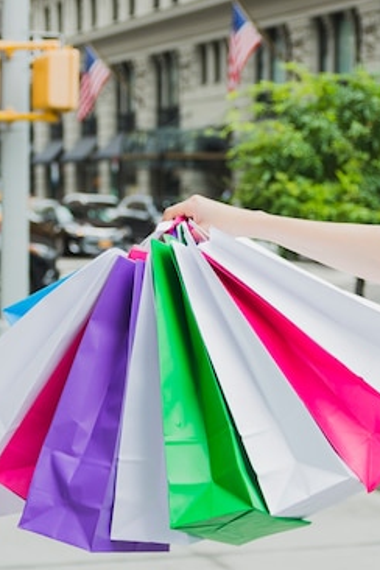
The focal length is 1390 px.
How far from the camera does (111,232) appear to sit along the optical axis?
37.7 m

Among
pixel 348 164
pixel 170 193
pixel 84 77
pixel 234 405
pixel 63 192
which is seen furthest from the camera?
pixel 63 192

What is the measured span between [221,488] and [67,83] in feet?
29.0

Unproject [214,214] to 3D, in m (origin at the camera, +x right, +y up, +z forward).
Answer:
(0.05, 0.16, 3.16)

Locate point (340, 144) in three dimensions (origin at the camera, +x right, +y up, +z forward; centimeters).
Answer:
(120, 113, 1127)

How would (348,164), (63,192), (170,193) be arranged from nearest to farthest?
(348,164) < (170,193) < (63,192)

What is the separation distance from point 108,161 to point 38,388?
60.1 meters

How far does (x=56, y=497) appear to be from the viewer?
9.34 ft

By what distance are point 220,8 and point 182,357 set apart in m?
50.7

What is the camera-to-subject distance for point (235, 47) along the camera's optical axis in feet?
124

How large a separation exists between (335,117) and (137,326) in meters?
8.84

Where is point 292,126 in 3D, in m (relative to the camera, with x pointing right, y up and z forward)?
(0.84, 1.29, 11.53)

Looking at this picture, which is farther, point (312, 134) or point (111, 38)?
point (111, 38)

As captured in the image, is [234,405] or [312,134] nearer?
[234,405]

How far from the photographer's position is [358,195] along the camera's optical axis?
36.3 ft

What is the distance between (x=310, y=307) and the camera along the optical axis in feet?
9.45

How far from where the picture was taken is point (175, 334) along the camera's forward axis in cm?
283

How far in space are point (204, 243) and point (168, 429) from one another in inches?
17.7

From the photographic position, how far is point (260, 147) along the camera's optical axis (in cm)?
1135

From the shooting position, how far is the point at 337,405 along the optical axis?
2.80m

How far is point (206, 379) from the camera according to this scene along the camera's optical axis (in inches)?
109

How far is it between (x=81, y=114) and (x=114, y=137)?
72.6 ft

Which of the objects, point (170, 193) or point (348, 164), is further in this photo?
point (170, 193)
